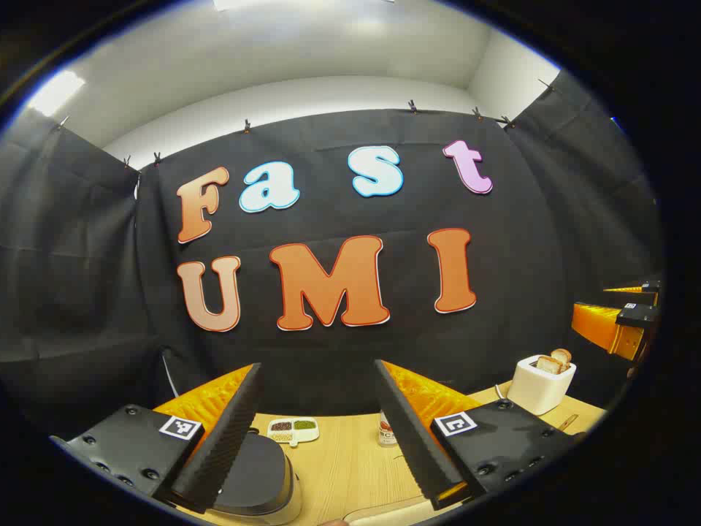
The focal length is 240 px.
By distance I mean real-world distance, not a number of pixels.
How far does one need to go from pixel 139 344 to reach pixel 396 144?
55.70 inches

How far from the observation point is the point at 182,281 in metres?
0.761

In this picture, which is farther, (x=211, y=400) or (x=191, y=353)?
(x=191, y=353)

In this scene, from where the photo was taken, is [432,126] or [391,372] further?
[432,126]

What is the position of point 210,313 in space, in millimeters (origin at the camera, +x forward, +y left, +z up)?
(734, 510, -213)

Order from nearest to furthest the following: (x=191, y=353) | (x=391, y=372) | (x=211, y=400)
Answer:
(x=211, y=400), (x=391, y=372), (x=191, y=353)

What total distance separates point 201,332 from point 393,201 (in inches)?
35.18

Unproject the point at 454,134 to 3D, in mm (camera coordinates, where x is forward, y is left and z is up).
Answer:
(806, -485, 629)

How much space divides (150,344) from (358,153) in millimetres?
1273

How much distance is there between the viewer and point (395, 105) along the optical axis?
3.304 ft

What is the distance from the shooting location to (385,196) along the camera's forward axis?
0.767 meters

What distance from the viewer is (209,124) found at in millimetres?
910

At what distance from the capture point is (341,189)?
2.547 feet

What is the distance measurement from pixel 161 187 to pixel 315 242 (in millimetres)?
881

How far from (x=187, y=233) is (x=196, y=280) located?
233 mm

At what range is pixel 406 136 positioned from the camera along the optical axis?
32.03 inches

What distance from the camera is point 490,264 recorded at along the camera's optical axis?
71.4cm

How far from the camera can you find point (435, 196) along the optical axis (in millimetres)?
762

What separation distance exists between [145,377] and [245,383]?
1.047 meters

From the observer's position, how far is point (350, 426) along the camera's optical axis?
0.572 m

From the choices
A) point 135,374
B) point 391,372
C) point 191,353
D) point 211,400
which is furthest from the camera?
point 191,353

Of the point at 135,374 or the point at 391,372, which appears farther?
the point at 135,374

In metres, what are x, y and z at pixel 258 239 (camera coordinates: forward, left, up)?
(0.756, 0.315, 0.092)
